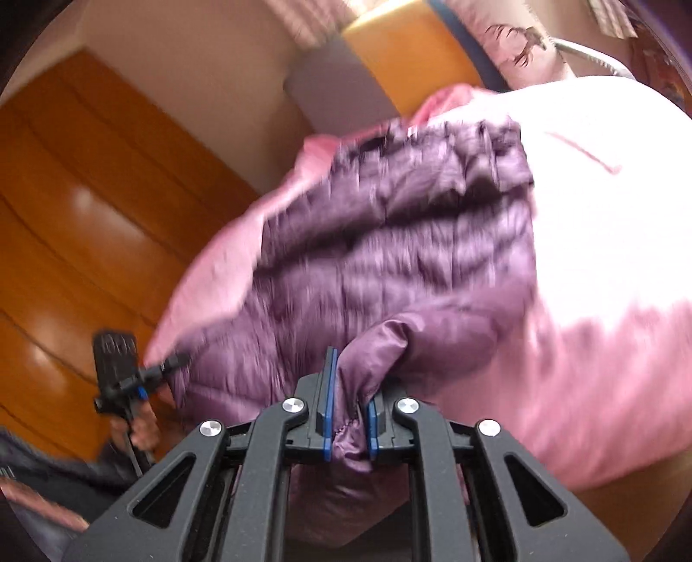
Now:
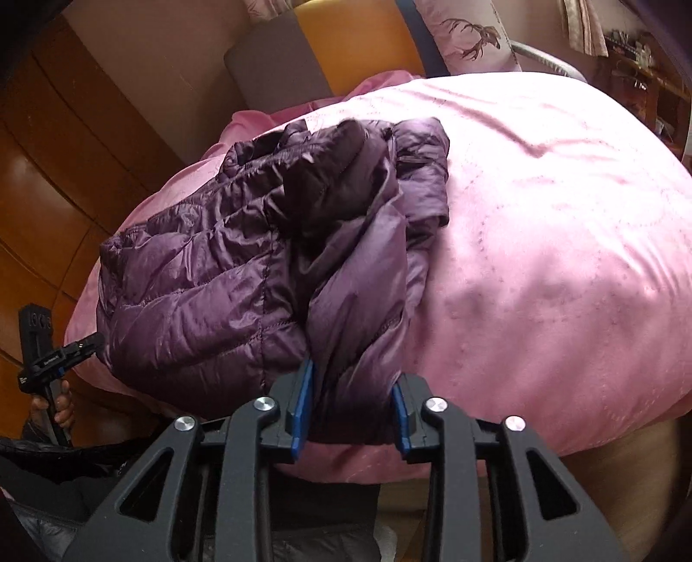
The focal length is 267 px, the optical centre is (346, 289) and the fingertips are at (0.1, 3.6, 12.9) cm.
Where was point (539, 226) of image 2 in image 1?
[626, 246]
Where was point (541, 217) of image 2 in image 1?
[626, 237]
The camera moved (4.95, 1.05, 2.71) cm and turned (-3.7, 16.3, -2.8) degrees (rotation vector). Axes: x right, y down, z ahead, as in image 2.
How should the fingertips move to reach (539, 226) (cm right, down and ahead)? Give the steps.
Match in image 1: (626, 246)
Lens distortion: too large to triangulate
Estimated depth ≈ 15.1 cm
Right of the camera ≈ 14.0 cm
Down from the camera ≈ -4.5 cm
Offset = (right, down, depth) - fingertips = (14.0, -4.5, 15.1) - (0.1, 3.6, 12.9) = (13.9, -8.1, 2.2) cm
Between the fingers? no
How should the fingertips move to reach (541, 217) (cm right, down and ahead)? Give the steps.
Match in image 1: (626, 237)
Lens distortion: too large to triangulate
Estimated depth ≈ 15.4 cm
Right of the camera ≈ 14.6 cm
Down from the camera ≈ -5.4 cm
Offset = (right, down, depth) - fingertips = (14.6, -5.4, 15.4) - (0.1, 3.6, 12.9) = (14.5, -9.0, 2.5) cm
Between the fingers? no
